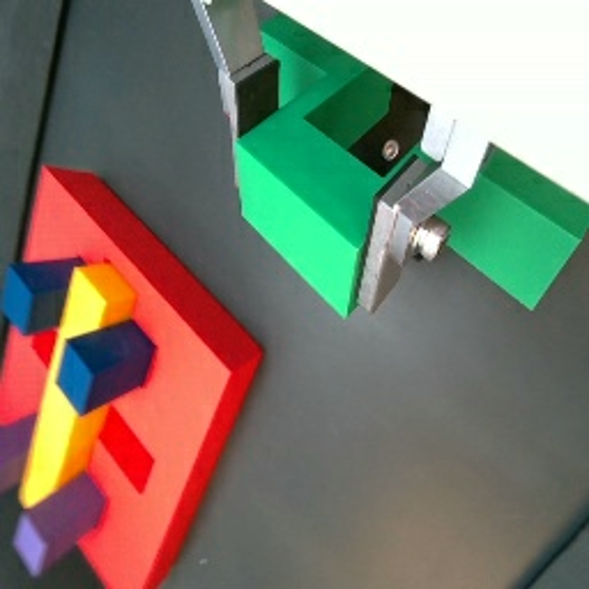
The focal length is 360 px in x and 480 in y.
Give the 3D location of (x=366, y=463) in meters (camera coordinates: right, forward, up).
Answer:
(0.062, 0.279, -0.097)

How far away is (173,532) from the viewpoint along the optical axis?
32.5 centimetres

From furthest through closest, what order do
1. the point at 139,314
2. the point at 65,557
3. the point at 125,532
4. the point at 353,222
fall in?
1. the point at 65,557
2. the point at 125,532
3. the point at 139,314
4. the point at 353,222

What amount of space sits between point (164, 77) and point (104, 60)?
0.257 ft

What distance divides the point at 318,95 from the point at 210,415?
0.609 feet

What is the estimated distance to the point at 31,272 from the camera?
270mm

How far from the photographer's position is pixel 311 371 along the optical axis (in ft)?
0.95

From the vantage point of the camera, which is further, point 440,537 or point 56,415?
point 56,415

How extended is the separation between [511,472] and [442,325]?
85mm

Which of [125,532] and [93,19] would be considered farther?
[93,19]

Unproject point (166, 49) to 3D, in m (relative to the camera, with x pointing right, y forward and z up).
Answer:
(-0.108, 0.319, 0.166)

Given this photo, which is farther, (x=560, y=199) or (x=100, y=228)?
(x=100, y=228)

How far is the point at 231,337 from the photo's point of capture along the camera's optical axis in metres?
0.29

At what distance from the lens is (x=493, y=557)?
0.25 meters

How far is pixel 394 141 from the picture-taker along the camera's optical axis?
0.775ft

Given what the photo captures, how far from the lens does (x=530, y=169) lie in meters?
0.15

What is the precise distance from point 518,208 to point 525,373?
5.01 inches

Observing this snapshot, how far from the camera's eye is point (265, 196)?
6.01 inches

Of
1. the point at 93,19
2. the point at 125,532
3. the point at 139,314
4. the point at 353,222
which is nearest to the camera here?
the point at 353,222

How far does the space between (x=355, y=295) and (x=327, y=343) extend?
0.474ft

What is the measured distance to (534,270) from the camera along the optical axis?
0.14 meters

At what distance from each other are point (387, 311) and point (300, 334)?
0.233 feet

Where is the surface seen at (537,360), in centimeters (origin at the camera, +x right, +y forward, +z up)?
(15.8, 22.5, -3.0)
